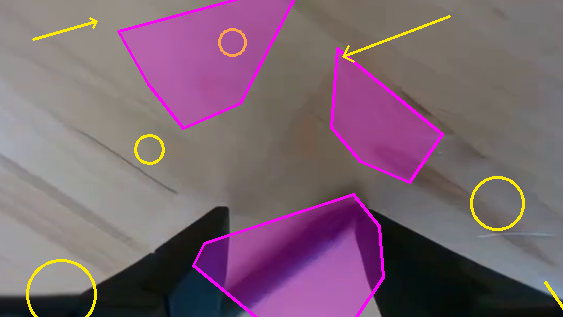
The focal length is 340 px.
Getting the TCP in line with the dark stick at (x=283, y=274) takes 4 mm left and 23 mm down.
